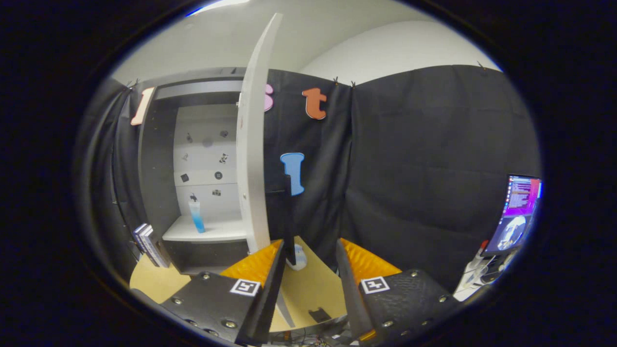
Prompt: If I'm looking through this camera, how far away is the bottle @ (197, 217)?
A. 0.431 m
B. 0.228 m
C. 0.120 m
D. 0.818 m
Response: A

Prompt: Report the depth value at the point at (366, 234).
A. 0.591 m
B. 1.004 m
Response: B

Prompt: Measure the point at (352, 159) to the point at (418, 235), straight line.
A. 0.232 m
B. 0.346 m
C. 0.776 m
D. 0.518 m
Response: C

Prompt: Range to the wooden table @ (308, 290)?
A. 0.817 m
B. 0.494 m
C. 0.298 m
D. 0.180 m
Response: B

